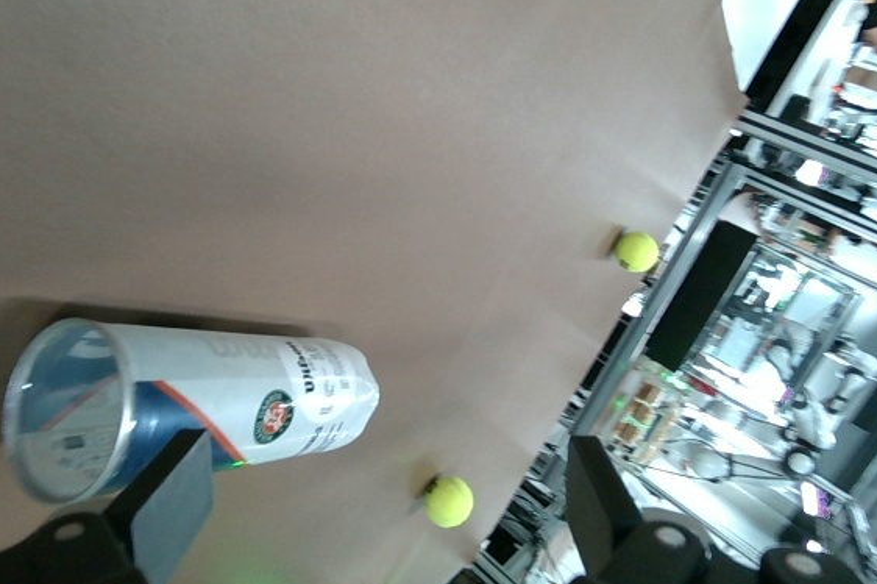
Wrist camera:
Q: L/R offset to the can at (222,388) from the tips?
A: It's 8.8 cm left.
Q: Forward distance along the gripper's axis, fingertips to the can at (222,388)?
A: Still 12.2 cm.
